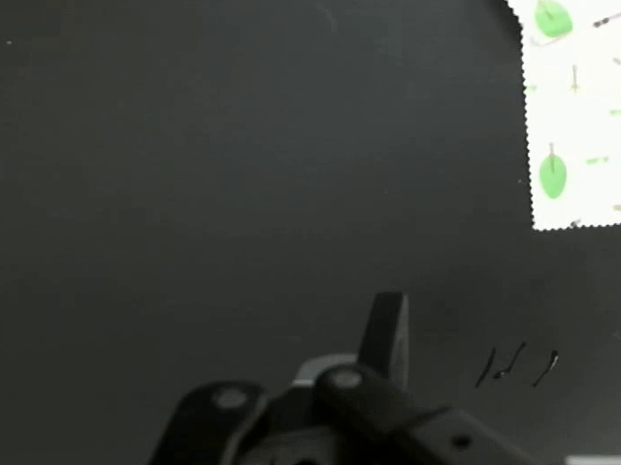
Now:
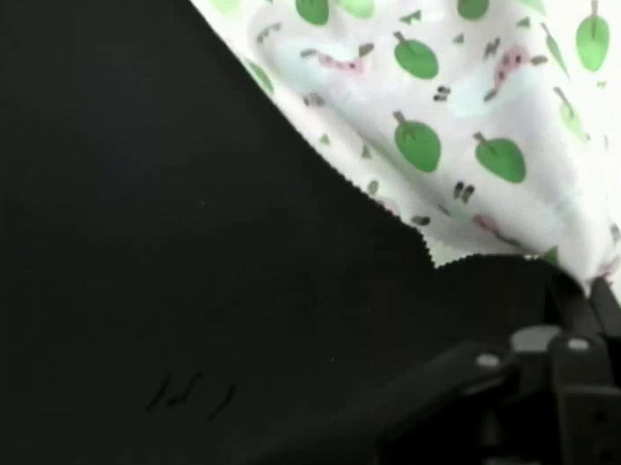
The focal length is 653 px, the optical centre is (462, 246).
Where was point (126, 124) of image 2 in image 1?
[444, 117]
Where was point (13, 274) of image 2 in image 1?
[346, 279]
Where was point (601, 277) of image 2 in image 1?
moved
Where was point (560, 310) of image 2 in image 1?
on the gripper
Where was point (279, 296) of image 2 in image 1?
[597, 259]
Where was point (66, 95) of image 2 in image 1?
[386, 99]
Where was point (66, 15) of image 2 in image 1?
[382, 19]
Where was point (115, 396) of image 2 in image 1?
[444, 378]
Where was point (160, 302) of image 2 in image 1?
[483, 283]
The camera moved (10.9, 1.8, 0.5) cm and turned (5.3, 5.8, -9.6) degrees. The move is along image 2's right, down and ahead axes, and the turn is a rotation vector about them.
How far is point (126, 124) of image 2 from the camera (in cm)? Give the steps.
Same point in image 1: (444, 117)
Lens distortion: small
With the camera's turn undone = (444, 117) rotated by (-5.3, -5.8, 9.6) degrees = (395, 171)
Disparity in x = 395 - 126 = 269 px
Pixels from centre = 395 - 462 = -67 px
Depth = (focal length * move right - pixels from centre * move ahead) / disparity = (653 * 10.9 - (-67) * 0.5) / 269 = (7117.7 - (-33.5)) / 269 = 7151.2 / 269 = 26.6 cm
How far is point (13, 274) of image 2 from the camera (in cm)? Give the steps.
Same point in image 1: (346, 279)
Lens distortion: small
With the camera's turn undone = (346, 279) rotated by (-5.3, -5.8, 9.6) degrees = (266, 315)
Disparity in x = 266 - 13 = 253 px
Pixels from centre = 266 - 462 = -196 px
Depth = (focal length * move right - pixels from centre * move ahead) / disparity = (653 * 10.9 - (-196) * 0.5) / 253 = (7117.7 - (-98)) / 253 = 7215.7 / 253 = 28.5 cm
